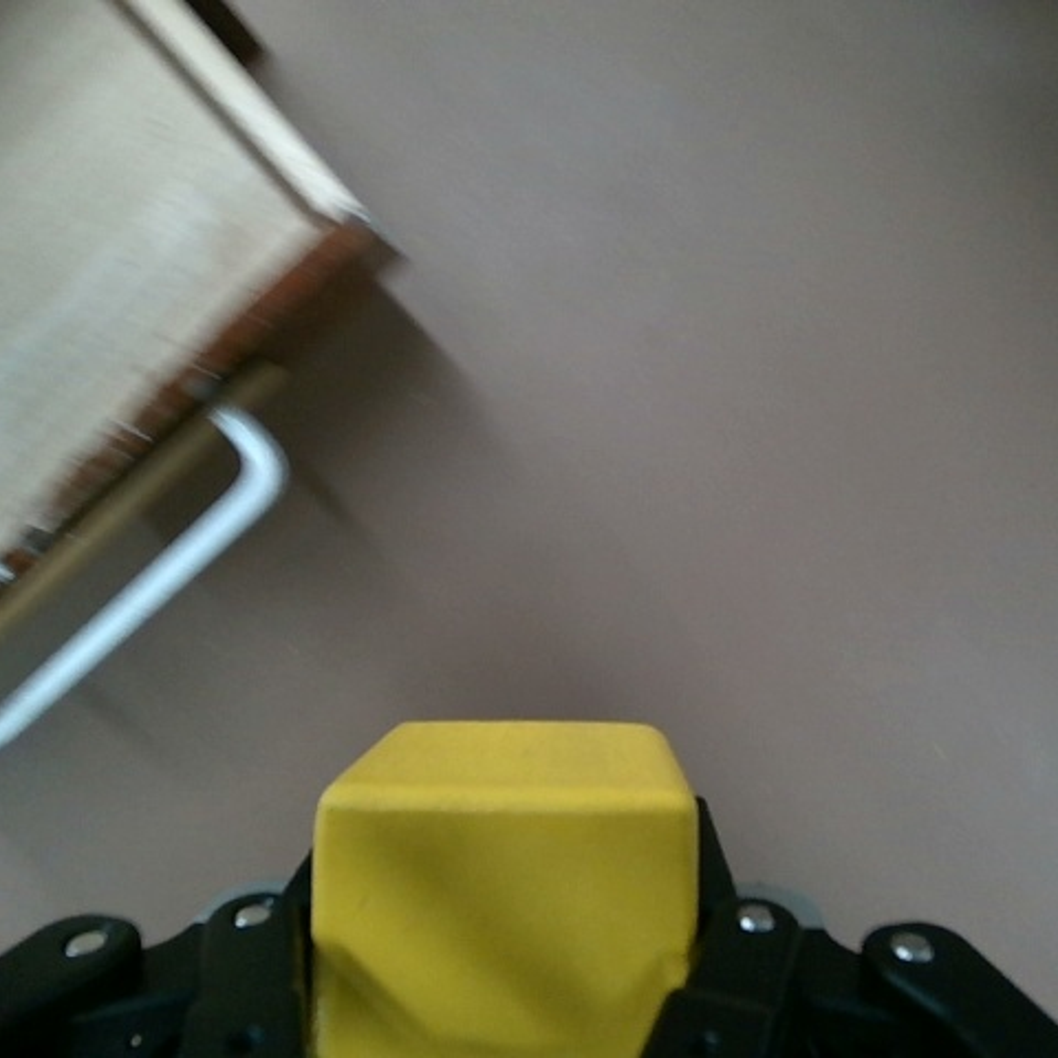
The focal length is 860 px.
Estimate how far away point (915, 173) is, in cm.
42.5
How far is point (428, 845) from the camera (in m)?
0.108
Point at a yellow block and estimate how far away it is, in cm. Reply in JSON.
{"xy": [505, 869], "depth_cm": 10.8}
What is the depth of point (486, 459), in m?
0.441
